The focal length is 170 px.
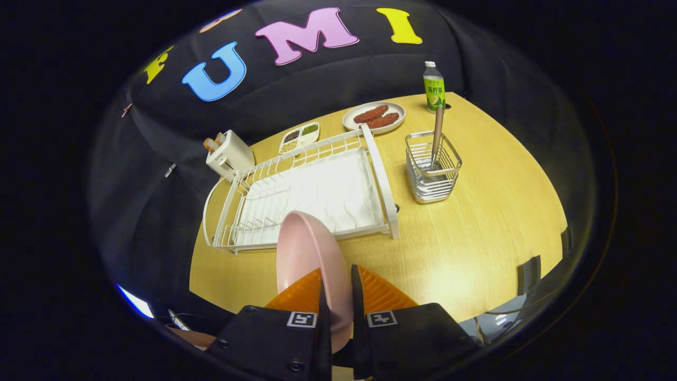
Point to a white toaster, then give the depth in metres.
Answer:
(230, 153), 0.475 metres

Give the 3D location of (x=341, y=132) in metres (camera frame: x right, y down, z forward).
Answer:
(-0.001, -0.252, 0.551)

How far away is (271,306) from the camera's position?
7.6cm

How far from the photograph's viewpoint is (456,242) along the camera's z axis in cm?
24.4

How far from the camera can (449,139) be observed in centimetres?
37.3

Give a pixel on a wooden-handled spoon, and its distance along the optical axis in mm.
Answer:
[437, 135], 255 mm

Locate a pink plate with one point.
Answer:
(307, 254)

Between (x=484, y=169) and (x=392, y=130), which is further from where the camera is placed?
(x=392, y=130)

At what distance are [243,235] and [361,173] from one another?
0.38 meters

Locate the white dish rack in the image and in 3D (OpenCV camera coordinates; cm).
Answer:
(312,196), at (-7.3, -0.4, 42.3)

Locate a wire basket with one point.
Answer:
(432,172)

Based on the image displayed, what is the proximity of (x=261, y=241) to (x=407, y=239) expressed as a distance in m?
0.34

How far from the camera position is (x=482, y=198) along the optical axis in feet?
0.85

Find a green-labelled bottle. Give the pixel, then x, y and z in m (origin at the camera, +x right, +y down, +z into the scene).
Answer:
[433, 87], at (0.268, -0.366, 0.349)

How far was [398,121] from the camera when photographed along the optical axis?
1.434 feet

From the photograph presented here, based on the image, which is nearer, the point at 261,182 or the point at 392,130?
the point at 392,130

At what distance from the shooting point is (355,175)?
406mm

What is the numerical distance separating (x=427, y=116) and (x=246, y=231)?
0.69 metres

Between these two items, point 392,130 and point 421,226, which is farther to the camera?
point 392,130

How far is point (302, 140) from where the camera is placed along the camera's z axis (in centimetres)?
56.5

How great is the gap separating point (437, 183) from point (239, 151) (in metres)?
0.60

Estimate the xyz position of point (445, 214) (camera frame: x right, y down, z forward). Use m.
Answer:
(0.191, 0.036, 0.280)

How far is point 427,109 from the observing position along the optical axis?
1.542ft
